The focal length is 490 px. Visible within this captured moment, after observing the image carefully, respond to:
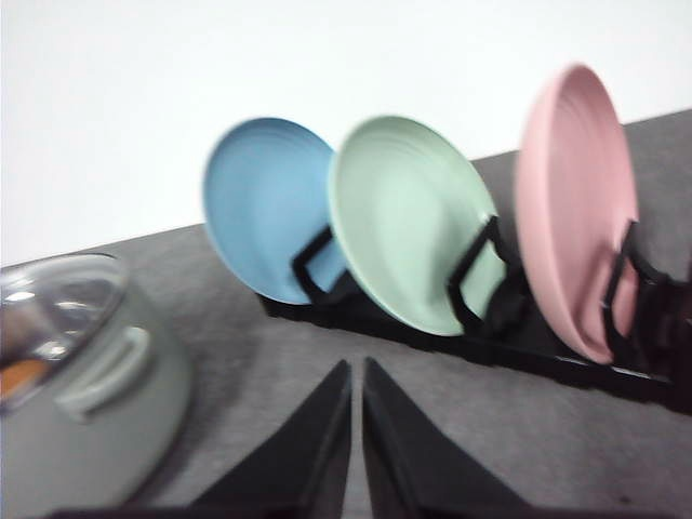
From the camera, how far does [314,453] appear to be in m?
0.08

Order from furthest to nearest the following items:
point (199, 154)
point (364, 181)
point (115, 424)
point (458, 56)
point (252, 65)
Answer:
point (199, 154) > point (252, 65) > point (458, 56) > point (364, 181) > point (115, 424)

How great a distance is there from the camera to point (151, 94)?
0.75 m

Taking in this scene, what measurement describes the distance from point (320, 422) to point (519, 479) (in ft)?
0.89

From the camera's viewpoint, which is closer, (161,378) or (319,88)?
(161,378)

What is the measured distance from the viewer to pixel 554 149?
352 millimetres

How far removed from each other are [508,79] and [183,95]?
475mm

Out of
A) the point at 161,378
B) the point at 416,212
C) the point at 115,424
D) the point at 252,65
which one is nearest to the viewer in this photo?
the point at 115,424

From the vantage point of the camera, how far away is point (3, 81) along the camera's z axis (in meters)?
0.77

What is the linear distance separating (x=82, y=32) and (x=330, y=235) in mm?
516

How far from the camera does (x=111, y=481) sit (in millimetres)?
354

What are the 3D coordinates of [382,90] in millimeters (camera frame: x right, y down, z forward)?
(38, -240, 699)

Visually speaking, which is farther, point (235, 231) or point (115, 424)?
point (235, 231)

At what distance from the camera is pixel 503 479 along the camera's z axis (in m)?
0.32

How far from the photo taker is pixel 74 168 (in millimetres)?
832

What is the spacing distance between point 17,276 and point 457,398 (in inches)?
16.55

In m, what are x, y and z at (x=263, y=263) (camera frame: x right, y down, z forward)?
(-0.094, 0.005, 0.498)

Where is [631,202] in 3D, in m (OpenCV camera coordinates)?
(0.227, -0.046, 0.404)

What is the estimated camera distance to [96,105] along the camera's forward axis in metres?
0.77

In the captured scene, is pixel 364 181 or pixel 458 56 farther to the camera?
pixel 458 56

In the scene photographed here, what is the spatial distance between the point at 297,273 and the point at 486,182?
0.32 metres

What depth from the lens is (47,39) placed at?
72.4 centimetres

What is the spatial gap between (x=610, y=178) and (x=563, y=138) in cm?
7.3
